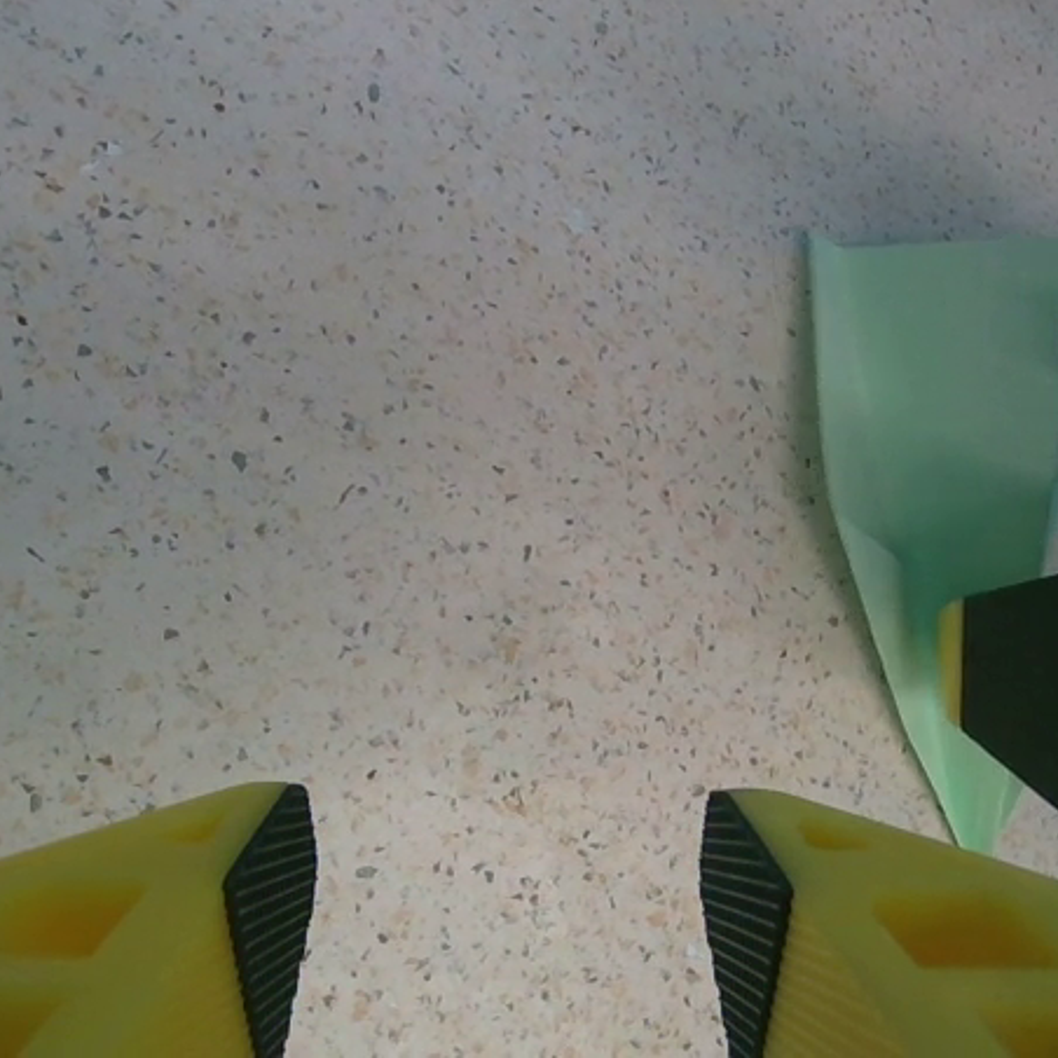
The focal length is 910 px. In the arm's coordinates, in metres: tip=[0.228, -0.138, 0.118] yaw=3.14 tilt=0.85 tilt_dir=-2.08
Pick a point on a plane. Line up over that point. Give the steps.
Plane: at (944, 401)
Going straight down, the gripper lands at: (253, 774)
Offset right in the picture ≈ 0.226 m
Offset up in the picture ≈ 0.117 m
Picture right, in the arm's axes = (cos(yaw), sin(yaw)) = (cos(3.14), sin(3.14)) = (-1.000, 0.002)
Picture up, in the arm's axes = (-sin(yaw), cos(yaw)) = (-0.002, -1.000)
Move = offset right × picture right + offset up × picture up = 0.226 × (-1.000, 0.002) + 0.117 × (-0.002, -1.000) = (-0.226, -0.117) m
New position = tip + move = (0.228, -0.138) + (-0.226, -0.117) = (0.002, -0.255) m
Length of the move = √((-0.226)² + (-0.117)²) = 0.254 m
Lined up to begin with (within 0.02 m)? 0.254 ≥ 0.02, so no
